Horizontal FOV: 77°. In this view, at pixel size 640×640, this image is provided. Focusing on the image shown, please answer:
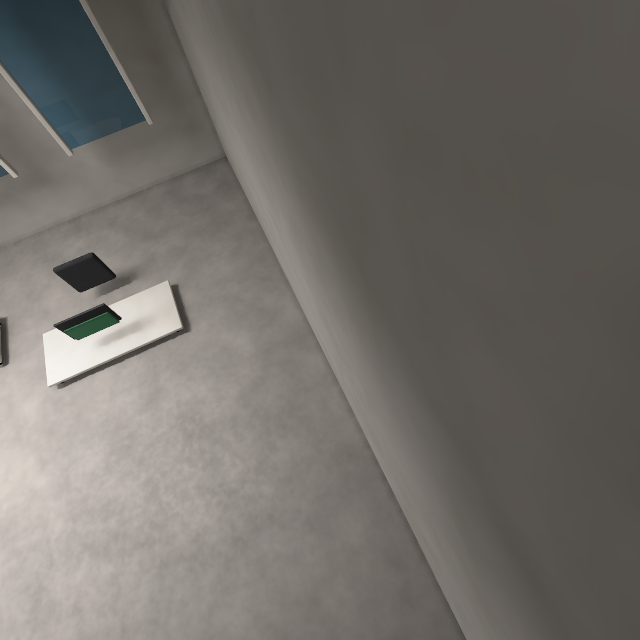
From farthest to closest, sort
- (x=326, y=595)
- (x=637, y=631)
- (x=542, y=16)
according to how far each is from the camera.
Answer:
1. (x=326, y=595)
2. (x=637, y=631)
3. (x=542, y=16)

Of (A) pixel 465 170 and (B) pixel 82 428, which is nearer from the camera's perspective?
(A) pixel 465 170

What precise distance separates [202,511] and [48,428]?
1337 mm

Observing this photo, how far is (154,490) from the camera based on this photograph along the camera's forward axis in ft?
8.363

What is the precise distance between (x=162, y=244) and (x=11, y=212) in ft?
4.530

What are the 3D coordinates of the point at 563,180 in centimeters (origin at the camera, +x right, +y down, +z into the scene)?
(14.0, -8.0, 23.0)

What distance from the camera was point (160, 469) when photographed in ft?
8.551

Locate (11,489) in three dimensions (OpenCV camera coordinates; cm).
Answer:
(-206.8, 113.6, 267.0)

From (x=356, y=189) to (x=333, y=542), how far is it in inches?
88.49

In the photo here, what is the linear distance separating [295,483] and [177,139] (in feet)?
10.241

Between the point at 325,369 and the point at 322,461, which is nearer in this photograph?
the point at 322,461

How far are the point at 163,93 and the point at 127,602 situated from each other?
3.626 m

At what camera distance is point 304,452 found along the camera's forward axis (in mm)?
2541

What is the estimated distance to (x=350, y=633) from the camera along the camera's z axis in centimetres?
208.5

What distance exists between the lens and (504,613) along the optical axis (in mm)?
890

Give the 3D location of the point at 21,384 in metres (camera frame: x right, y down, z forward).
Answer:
(-2.278, 0.492, 3.039)

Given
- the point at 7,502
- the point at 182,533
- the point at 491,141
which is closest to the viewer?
the point at 491,141

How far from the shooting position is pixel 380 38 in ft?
1.145

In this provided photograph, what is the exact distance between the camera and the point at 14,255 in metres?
3.693

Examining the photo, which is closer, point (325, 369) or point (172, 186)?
point (325, 369)

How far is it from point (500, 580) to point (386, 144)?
84.5 cm

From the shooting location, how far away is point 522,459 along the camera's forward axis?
0.447m

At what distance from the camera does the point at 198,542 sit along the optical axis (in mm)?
2377
